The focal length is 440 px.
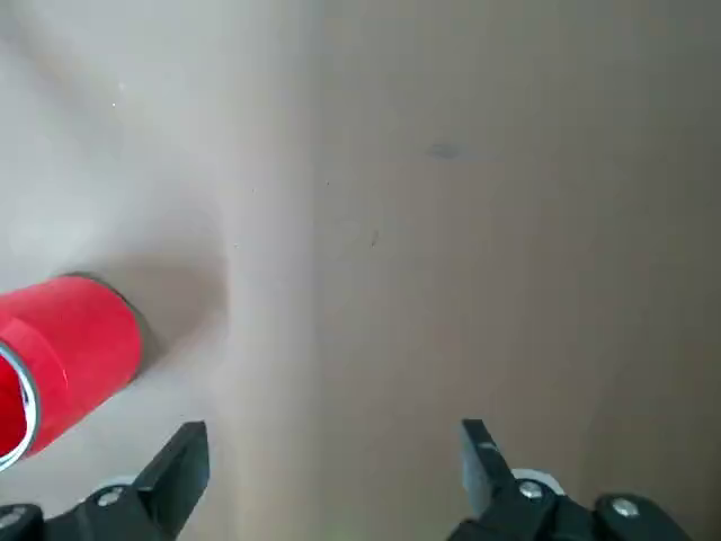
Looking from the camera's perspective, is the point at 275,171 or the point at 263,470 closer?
the point at 275,171

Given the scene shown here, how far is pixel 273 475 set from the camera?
2.202ft

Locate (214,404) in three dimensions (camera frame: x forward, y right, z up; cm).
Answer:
(65.1, -22.1, -19.7)

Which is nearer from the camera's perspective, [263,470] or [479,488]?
[479,488]

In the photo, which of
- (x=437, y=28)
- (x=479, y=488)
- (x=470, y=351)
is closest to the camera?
(x=479, y=488)

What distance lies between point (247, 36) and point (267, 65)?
4.4cm

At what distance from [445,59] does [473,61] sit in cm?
3.7

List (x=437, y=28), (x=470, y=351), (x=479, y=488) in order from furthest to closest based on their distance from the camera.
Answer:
1. (x=470, y=351)
2. (x=437, y=28)
3. (x=479, y=488)

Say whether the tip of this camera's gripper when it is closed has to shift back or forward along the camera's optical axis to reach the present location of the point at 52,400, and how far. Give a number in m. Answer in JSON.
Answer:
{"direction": "forward", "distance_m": 0.293}

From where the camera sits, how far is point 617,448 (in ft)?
2.187

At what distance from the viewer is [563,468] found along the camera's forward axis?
672 millimetres

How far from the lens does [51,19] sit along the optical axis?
1.838ft

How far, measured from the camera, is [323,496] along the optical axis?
0.678 meters

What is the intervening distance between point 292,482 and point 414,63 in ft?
2.084

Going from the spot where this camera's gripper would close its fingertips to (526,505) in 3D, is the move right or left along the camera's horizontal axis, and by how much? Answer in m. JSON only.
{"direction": "right", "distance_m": 0.044}

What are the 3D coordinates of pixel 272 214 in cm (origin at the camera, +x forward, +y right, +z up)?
(60.3, -12.4, 8.0)

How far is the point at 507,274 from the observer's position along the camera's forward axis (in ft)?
2.033

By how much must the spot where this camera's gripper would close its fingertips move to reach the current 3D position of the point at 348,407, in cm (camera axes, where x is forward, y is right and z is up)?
(49.7, -1.1, -14.7)

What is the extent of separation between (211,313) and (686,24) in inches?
29.41

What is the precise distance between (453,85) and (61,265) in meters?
0.599

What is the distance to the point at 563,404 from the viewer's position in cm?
65.4

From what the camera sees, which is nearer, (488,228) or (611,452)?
(488,228)

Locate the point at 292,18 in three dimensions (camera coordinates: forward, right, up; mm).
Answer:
(561, -90, 329)

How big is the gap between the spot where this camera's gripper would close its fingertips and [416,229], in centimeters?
47.4

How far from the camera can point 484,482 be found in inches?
4.30

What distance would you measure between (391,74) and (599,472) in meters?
0.669

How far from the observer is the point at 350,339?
2.082 feet
